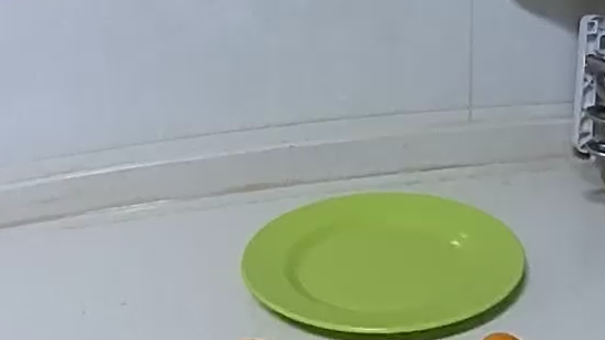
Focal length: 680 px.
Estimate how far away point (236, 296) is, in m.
0.526
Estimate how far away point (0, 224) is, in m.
0.649
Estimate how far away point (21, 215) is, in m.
0.652
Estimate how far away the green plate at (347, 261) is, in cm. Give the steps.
Physical size: about 22.0 cm
Opposite edges: (242, 264), (524, 264)
Size in pixels = 524 - 242 = 282 px
Distance from the camera = focal length * physical size / size in pixels = 680 * 22.0 / 282 = 53.0 cm
